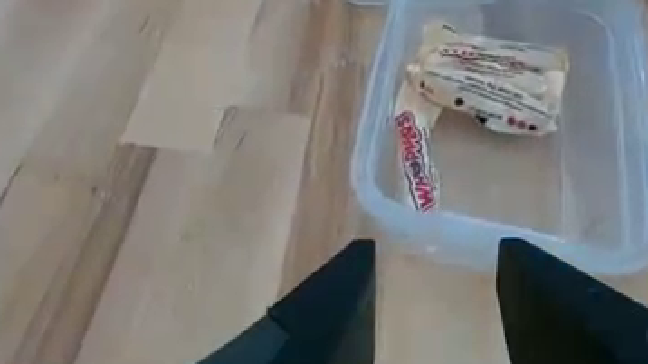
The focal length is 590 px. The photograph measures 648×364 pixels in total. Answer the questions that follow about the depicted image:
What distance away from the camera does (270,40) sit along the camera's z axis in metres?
0.34

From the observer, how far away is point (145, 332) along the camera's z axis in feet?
0.79

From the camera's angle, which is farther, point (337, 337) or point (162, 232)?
point (162, 232)

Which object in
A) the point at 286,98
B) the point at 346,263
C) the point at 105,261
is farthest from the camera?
the point at 286,98

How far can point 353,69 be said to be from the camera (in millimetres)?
325

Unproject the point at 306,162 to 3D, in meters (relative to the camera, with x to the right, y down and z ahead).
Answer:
(-0.007, -0.010, 0.288)

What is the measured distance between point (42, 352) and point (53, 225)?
0.183 feet

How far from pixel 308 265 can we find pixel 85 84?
0.509 feet

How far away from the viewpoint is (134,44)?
33.1 centimetres

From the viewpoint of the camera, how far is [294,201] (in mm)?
275

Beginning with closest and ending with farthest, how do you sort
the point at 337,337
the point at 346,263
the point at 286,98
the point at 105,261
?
the point at 337,337 < the point at 346,263 < the point at 105,261 < the point at 286,98

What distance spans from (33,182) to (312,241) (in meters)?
0.13

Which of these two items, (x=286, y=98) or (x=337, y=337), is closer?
(x=337, y=337)

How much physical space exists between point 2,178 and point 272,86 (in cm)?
13.2

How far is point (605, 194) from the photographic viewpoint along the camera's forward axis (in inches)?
10.95

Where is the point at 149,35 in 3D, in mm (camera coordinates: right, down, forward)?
(-96, -82, 336)

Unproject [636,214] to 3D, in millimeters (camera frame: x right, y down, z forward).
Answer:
(153, 16, 271)

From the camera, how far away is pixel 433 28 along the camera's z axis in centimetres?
34.2

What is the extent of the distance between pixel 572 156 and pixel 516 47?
7.4cm

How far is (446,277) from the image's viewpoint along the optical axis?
253 mm

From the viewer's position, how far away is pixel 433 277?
25.3 cm

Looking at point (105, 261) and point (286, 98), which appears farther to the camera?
point (286, 98)

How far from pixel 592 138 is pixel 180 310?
8.70 inches
